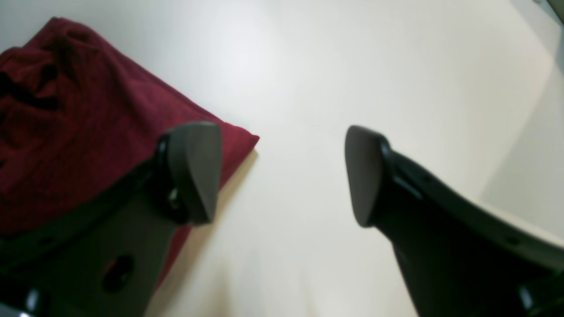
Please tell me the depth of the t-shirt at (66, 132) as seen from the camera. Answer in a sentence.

The camera is separated from the t-shirt at (66, 132) by 20.2 cm.

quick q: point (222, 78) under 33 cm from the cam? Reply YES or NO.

YES.

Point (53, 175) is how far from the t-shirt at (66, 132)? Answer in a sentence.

The vector from the t-shirt at (66, 132) to point (53, 175) has a length of 3.7 cm.

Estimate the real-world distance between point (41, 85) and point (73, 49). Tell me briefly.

Straight-line distance, point (41, 85) to point (73, 49): 4.1 cm.

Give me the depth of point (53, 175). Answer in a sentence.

Along the camera's viewing axis, point (53, 175) is 19.6 cm out.

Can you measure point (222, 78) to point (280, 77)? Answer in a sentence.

distance from point (222, 78) to point (280, 77) is roughly 5.9 cm

